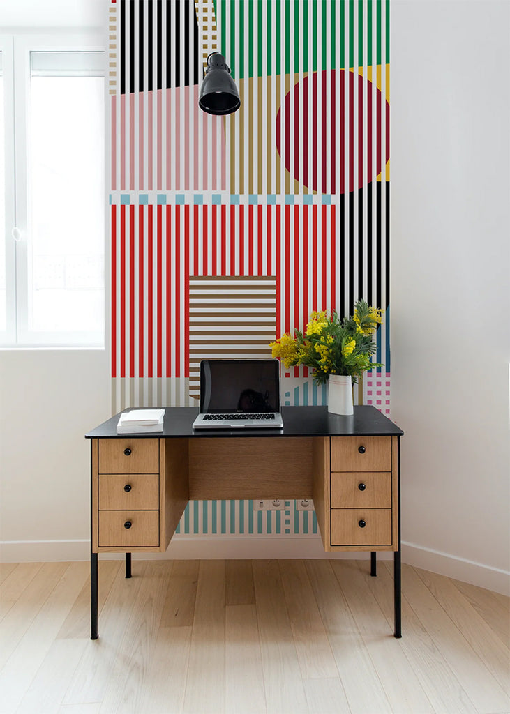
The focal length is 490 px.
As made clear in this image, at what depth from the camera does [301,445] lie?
2320 mm

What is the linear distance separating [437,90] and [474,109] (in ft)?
0.72

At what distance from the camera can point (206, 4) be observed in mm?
2383

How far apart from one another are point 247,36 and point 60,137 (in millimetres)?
1068

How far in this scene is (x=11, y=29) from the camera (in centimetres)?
248

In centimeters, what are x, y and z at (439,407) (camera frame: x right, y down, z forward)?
(87, 24, 231)

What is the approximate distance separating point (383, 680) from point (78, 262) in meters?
2.26

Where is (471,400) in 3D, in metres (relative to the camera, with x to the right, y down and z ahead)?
(0.97, 0.20, 2.21)

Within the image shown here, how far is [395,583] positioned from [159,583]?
106 centimetres

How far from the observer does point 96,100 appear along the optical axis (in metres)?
2.54

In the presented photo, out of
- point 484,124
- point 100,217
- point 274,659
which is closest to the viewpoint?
point 274,659

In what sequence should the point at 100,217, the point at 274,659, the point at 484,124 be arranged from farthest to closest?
1. the point at 100,217
2. the point at 484,124
3. the point at 274,659

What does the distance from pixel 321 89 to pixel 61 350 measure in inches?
71.2

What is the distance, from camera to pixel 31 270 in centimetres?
255

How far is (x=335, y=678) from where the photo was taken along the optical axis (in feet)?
5.31

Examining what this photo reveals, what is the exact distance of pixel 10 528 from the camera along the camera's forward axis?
2.46 meters

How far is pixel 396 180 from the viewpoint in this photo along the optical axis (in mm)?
2404

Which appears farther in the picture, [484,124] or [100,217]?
[100,217]

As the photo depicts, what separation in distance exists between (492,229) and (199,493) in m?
1.76

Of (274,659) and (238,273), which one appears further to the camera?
(238,273)

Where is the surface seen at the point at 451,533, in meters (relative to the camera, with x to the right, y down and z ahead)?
(0.91, 0.82, 2.29)

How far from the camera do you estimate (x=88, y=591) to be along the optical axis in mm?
2180

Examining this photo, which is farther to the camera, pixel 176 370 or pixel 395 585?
pixel 176 370
